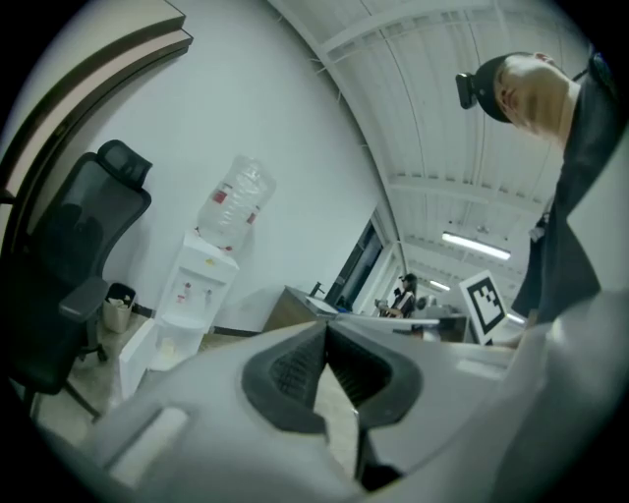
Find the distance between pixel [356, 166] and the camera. about 1742 millimetres
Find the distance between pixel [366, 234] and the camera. about 2937 millimetres
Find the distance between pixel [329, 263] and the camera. about 1923 millimetres
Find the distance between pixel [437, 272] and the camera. about 3814 millimetres
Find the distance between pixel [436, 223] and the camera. about 2408 millimetres
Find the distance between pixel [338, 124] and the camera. about 1342 millimetres
